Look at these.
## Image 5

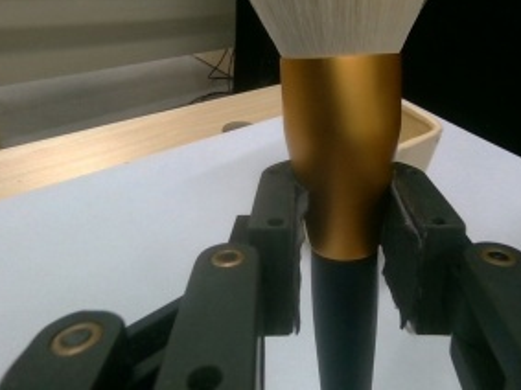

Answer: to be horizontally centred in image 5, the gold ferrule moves left.
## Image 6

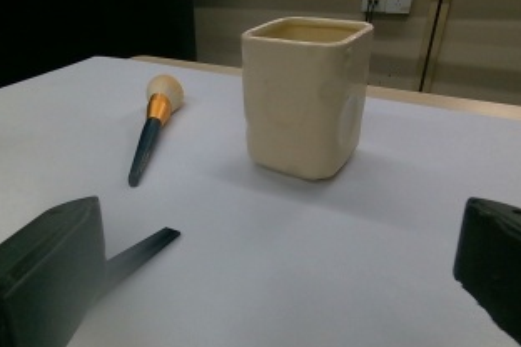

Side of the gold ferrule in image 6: left.
